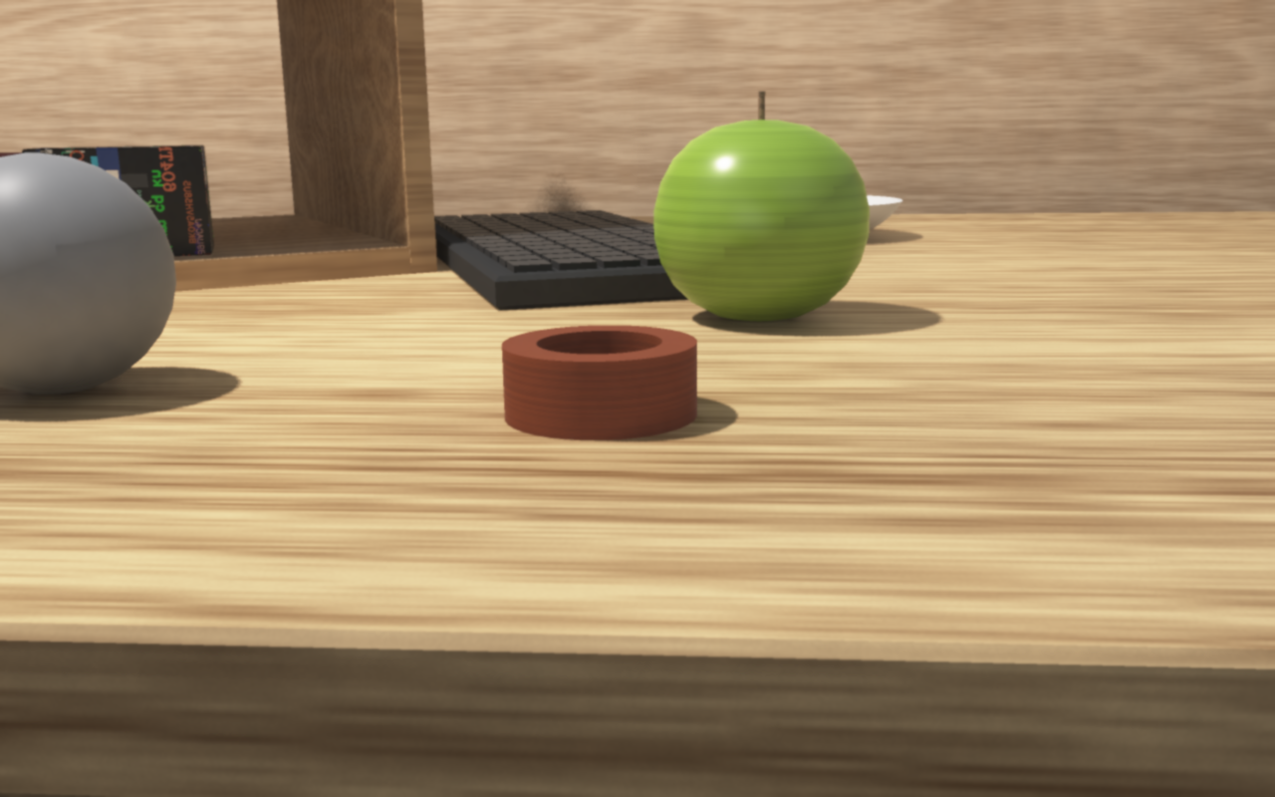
- lens-to-keyboard at pixel <555, 258> distance: 48.9 cm
- the spot at pixel <678, 387> depth: 27.6 cm
- the spot at pixel <139, 210> depth from viewpoint: 31.5 cm
- the ball at pixel <77, 275> → the spot at pixel <440, 217> length: 42.9 cm
- the spot at pixel <440, 217> depth value: 71.5 cm
- farther from camera (the ball at pixel <77, 275> vs the spot at pixel <385, 270>): the spot at pixel <385, 270>
- depth reading for the spot at pixel <1066, 518>: 21.3 cm
